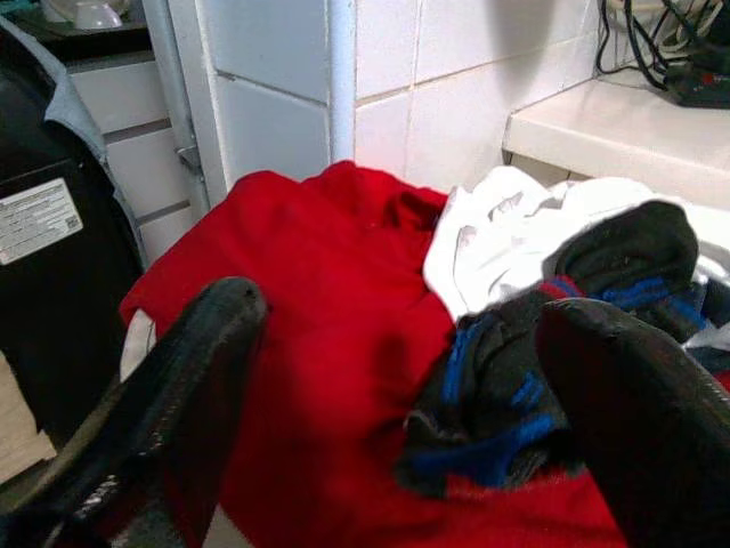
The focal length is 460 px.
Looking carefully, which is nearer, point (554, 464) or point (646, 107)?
point (554, 464)

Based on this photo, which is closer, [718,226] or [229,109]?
[718,226]

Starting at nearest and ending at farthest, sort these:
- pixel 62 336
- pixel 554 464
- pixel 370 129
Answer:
pixel 554 464 < pixel 370 129 < pixel 62 336

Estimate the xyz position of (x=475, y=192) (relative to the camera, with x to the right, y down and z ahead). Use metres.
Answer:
(0.067, -0.049, 0.286)

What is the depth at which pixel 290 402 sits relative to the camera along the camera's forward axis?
0.18 metres

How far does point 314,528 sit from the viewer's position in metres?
0.16

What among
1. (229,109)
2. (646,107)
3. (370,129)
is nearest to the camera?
(370,129)

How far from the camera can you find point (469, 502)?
0.14 meters

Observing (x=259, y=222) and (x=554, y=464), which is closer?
(x=554, y=464)

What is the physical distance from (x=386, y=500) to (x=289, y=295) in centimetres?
10.2

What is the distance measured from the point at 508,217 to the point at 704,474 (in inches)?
8.77

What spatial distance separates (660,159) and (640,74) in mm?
261

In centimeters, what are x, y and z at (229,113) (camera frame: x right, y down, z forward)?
(-10.4, -12.0, 34.8)

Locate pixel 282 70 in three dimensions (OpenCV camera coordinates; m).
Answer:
(-0.054, -0.127, 0.290)

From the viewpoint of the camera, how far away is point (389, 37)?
274 mm

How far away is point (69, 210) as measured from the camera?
1.246 feet

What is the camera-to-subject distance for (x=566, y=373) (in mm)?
91

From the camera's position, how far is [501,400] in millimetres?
167

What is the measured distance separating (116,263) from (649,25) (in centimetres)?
65.8

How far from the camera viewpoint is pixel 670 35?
0.59m

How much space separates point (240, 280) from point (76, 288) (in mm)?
390

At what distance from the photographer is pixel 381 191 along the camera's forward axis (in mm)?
288

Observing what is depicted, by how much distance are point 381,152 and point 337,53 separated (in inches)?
3.06
